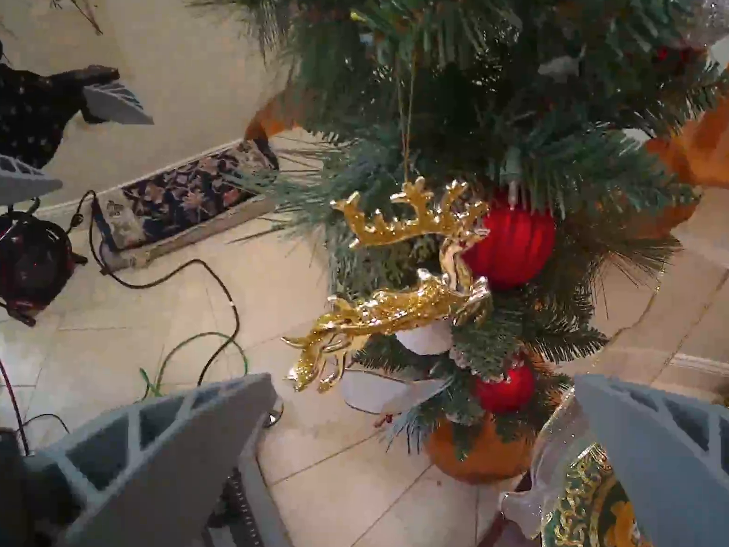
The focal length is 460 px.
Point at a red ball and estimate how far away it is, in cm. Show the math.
Location: (500, 395)
Endpoints: (478, 400), (535, 378)
Size in the image = √((535 − 478)² + (400 − 378)²) = 61 px
Real size ≈ 6.7 cm
Distance = focal length × real size ÷ size in the image = 460 × 6.7 ÷ 61 = 50.5 cm
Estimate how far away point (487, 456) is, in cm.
97.8
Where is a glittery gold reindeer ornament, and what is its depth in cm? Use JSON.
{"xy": [450, 295], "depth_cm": 26.2}
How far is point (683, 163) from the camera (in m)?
0.761
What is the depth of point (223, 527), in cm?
92.1
